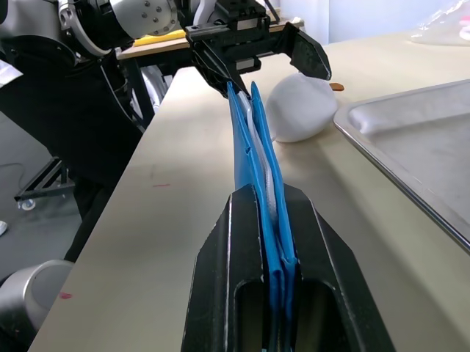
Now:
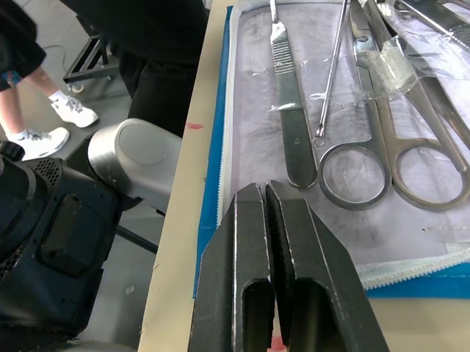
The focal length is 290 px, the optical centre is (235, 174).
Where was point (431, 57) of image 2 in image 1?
hidden
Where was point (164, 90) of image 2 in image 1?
hidden
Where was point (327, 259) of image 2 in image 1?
on the gripper
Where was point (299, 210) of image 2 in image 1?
on the gripper
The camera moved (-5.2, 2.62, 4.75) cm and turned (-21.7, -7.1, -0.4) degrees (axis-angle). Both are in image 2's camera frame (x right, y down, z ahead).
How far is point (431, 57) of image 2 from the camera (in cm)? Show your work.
Match in image 1: hidden, so can't triangulate
Estimated depth ~ 12.2 cm
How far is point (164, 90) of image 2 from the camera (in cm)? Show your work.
Match in image 1: hidden, so can't triangulate
Estimated depth ~ 80.4 cm
